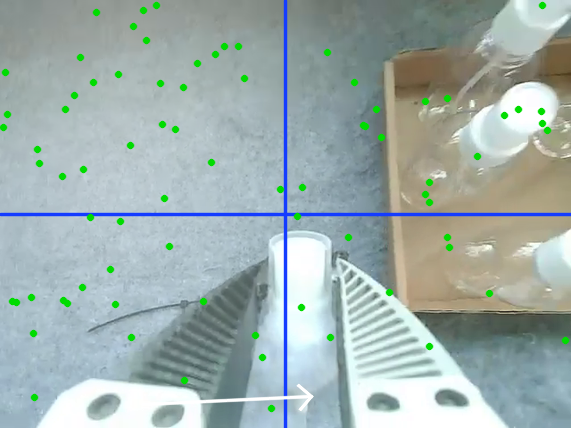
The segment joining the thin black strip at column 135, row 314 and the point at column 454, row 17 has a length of thirty-one centimetres.
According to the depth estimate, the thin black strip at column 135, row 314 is thirty centimetres from the camera.
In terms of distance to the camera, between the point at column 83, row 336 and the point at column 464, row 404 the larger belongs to the point at column 83, row 336.
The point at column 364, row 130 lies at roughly twenty-eight centimetres from the camera.
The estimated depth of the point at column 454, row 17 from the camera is twenty-eight centimetres.
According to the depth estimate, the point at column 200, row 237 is twenty-nine centimetres from the camera.
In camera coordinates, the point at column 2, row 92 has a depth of thirty-two centimetres.
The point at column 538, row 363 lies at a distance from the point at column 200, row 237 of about twenty-four centimetres.
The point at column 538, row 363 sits twenty-six centimetres from the camera.
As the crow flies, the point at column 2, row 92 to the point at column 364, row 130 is twenty-nine centimetres.
